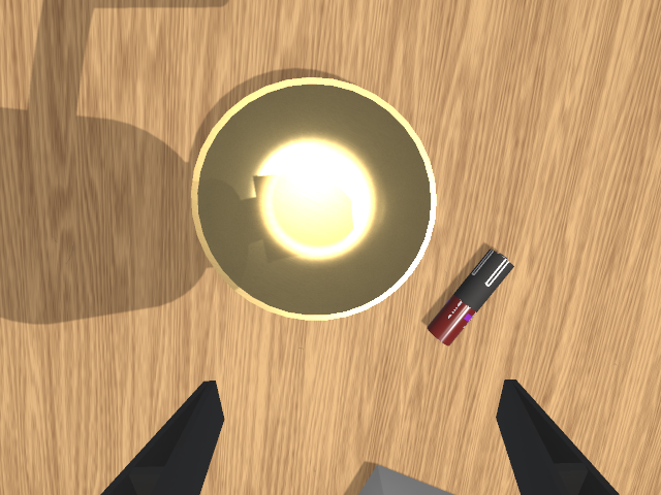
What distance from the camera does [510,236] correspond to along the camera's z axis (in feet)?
0.799

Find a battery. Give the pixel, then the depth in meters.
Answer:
[470, 297], 0.233 meters

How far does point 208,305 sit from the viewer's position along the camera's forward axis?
0.804ft

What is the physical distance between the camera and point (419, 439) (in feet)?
0.895

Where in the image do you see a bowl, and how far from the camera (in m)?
(313, 198), 0.230 m

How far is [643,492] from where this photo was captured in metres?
0.294

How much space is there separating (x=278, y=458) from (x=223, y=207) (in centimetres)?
17.4

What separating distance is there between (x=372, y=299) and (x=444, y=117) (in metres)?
0.116

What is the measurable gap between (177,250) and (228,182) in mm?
55

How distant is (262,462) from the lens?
270mm

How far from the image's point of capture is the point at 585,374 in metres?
0.268

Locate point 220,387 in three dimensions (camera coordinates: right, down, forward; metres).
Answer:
(-0.069, 0.089, 0.257)

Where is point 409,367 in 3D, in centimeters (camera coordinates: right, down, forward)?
(5.4, 8.1, 26.0)

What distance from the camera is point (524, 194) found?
0.238m

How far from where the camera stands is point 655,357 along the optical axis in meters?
0.268

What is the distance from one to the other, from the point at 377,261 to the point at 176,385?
148 mm
